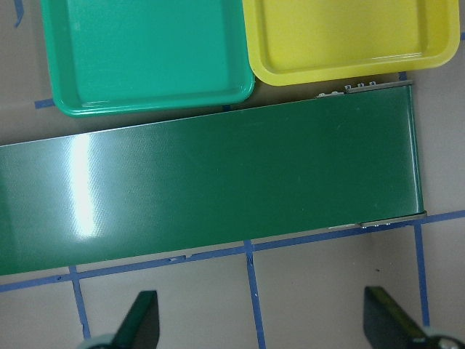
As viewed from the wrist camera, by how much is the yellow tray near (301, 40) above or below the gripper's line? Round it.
20cm up
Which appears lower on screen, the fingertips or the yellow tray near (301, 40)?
the fingertips
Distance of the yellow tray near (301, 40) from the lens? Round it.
44cm
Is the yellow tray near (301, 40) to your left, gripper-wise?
no
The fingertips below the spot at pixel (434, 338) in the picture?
no
